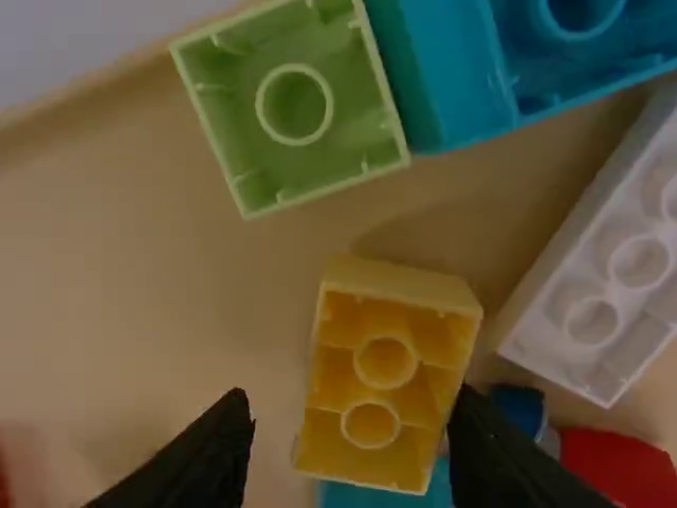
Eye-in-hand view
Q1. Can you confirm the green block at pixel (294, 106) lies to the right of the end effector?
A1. Nope

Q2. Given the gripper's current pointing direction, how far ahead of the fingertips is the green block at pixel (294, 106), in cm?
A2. 1.2 cm

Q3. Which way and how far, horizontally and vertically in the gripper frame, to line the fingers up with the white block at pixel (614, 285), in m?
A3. Right 0.057 m, up 0.028 m

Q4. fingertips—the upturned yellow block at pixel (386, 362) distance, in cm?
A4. 1.6 cm

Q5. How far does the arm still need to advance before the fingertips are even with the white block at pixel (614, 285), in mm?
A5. 7 mm

